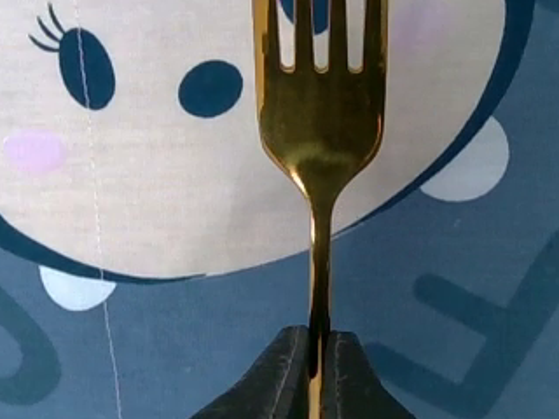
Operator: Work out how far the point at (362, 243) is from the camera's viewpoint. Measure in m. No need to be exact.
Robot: 0.17
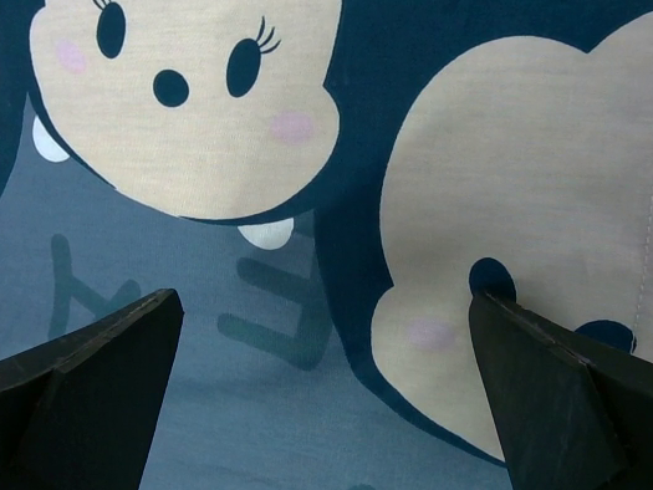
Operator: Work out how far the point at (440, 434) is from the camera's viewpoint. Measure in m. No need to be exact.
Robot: 0.16
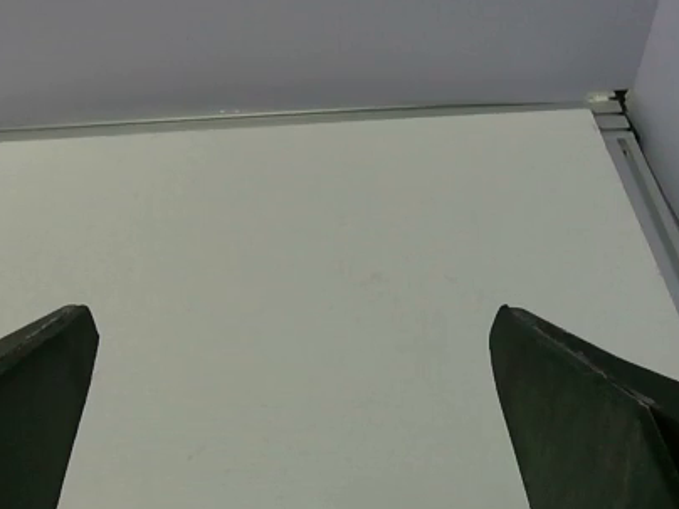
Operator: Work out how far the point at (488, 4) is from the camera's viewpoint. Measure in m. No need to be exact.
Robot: 0.70
